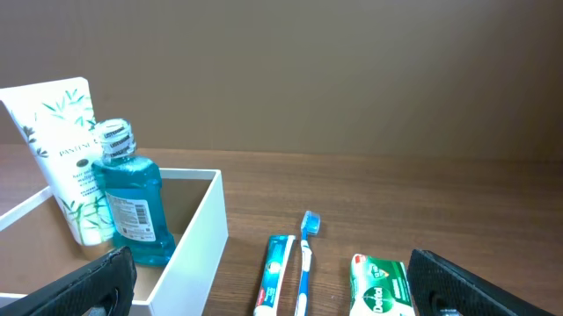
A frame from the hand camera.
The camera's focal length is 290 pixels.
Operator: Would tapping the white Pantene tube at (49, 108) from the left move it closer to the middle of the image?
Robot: yes
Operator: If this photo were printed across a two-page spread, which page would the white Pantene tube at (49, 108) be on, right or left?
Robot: left
